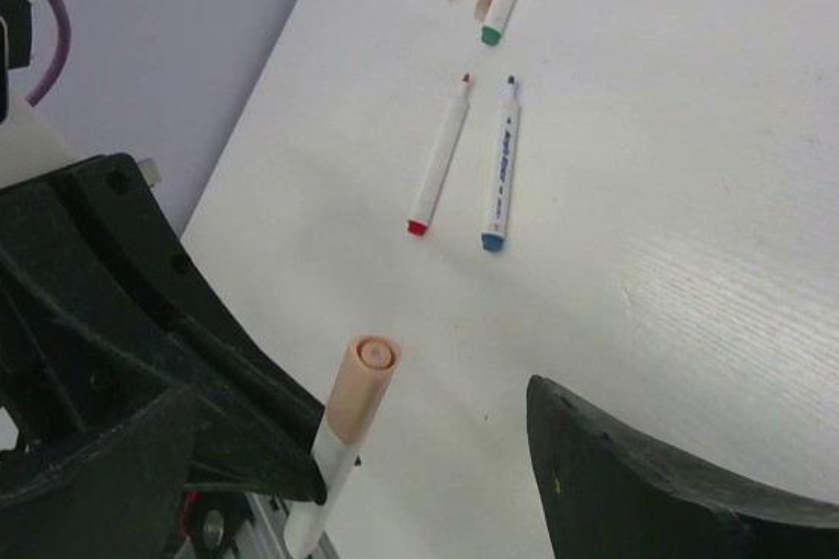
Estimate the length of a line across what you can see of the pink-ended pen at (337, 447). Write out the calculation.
True size ≈ 1.2 cm
Edges: (316, 438), (356, 455)
Apparent size = √((356 − 316)² + (455 − 438)²) = 43 px
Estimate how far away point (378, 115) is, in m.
0.466
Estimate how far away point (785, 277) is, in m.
0.225
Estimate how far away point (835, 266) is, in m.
0.214
